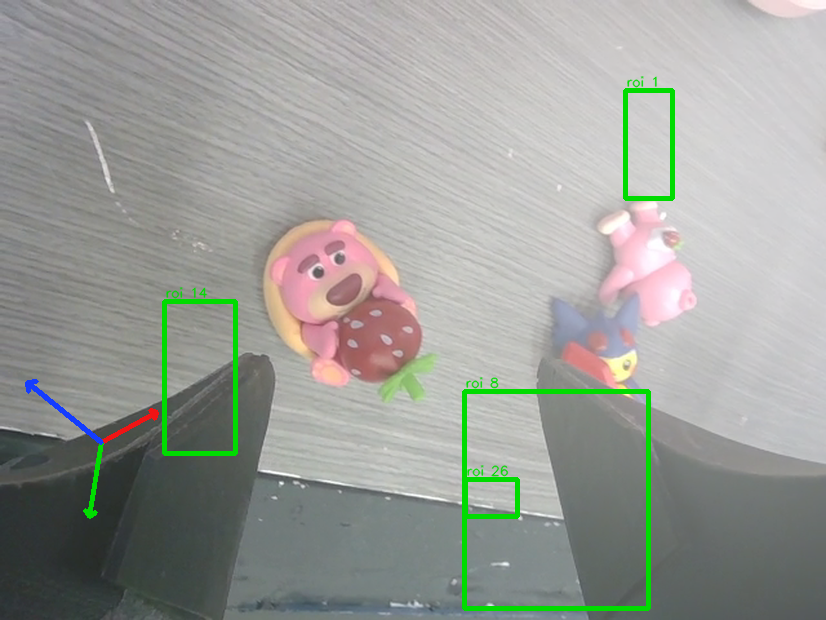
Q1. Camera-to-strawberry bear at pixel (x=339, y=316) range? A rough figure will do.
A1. 18 cm

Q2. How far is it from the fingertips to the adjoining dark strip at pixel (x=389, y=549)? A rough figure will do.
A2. 15 cm

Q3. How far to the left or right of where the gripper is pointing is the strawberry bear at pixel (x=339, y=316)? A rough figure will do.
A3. Left by 2 cm

